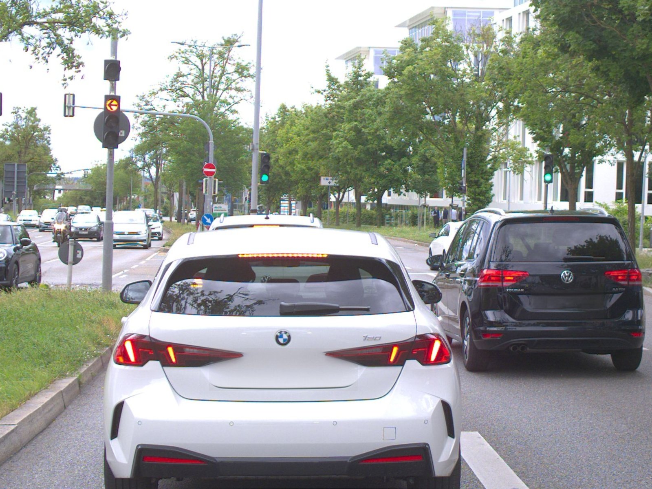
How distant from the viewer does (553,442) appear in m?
9.77

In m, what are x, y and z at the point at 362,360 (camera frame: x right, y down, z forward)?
(0.17, 0.53, 6.47)

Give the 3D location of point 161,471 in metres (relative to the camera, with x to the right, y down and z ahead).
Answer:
(-0.76, 1.04, 6.47)

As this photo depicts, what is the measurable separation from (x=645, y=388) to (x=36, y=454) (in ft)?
20.3

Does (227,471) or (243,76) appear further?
(243,76)

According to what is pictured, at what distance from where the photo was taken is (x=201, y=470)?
6433 millimetres

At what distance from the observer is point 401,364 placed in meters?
6.55

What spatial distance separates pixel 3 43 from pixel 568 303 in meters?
7.10

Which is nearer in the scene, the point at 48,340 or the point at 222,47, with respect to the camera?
the point at 48,340

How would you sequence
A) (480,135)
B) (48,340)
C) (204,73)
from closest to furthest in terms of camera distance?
(48,340)
(480,135)
(204,73)

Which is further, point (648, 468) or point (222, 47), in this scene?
point (222, 47)

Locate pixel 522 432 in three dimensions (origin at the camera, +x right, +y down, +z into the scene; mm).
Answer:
(1437, 1366, 10240)

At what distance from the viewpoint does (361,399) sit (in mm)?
6537

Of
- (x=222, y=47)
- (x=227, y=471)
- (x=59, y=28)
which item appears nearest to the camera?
(x=227, y=471)

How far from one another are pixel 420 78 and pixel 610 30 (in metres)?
30.5

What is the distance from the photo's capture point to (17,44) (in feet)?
49.2

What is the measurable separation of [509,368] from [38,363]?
13.9ft

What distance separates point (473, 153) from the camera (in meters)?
64.5

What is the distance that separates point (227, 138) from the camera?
2662 inches

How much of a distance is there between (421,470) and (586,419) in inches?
184

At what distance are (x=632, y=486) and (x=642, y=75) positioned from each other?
26.3 metres

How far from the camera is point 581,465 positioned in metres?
8.97

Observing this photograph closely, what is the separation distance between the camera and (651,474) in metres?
8.55
